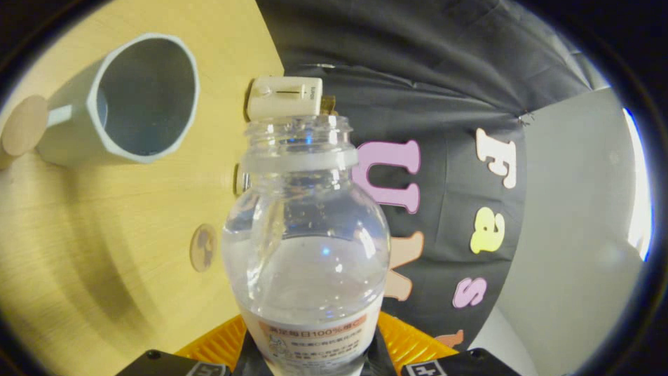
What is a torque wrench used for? It is used to tighten a nut or bolt to a specific torque.
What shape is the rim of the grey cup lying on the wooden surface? Roughly octagonal, with rounded corners
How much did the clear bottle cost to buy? Can't tell from the photo
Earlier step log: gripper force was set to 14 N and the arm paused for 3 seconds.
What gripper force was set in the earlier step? 14 N
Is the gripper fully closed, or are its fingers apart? It is partly open, with its orange fingers apart on either side of the bottle.
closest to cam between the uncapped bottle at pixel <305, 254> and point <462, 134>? the uncapped bottle at pixel <305, 254>
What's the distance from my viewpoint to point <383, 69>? ~0.872 m
